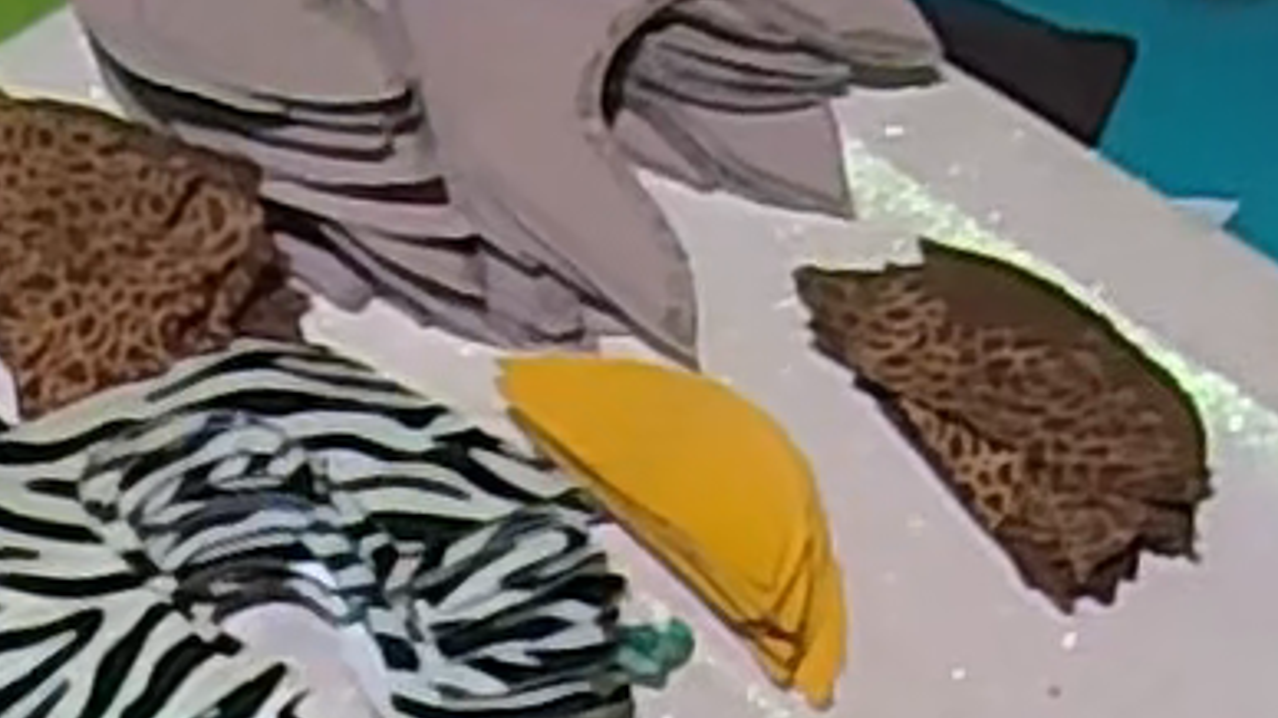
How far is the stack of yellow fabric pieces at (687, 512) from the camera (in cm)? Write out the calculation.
Edge pixels: (500, 361), (834, 692)
Real size ≈ 13.9 cm
Size in pixels = sqrt((834 - 500)^2 + (692 - 361)^2) = 470 px
Focal length ≈ 2140 px
Depth = focal length * real size / size in pixels = 2140 * 13.9 / 470 = 63.3 cm
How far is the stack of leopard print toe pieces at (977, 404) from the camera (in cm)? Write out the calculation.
Edge pixels: (814, 266), (1112, 602)
Real size ≈ 13.9 cm
Size in pixels = sqrt((1112 - 814)^2 + (602 - 266)^2) = 449 px
Depth = focal length * real size / size in pixels = 2140 * 13.9 / 449 = 66.2 cm
